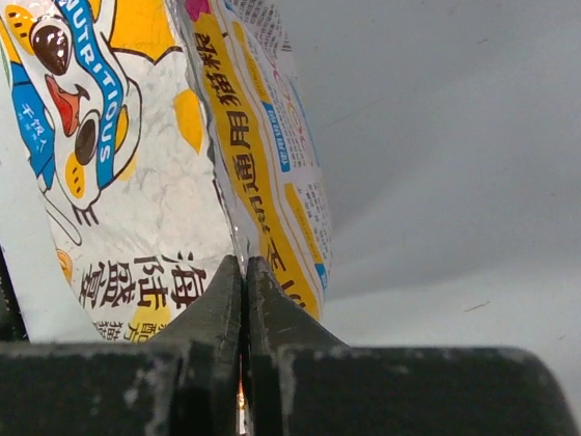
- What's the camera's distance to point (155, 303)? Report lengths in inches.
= 7.4
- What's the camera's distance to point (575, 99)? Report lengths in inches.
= 17.1
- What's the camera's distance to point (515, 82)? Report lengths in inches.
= 16.8
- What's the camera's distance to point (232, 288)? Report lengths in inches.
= 4.4
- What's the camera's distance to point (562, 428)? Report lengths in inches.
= 1.3
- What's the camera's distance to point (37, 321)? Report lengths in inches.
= 14.5
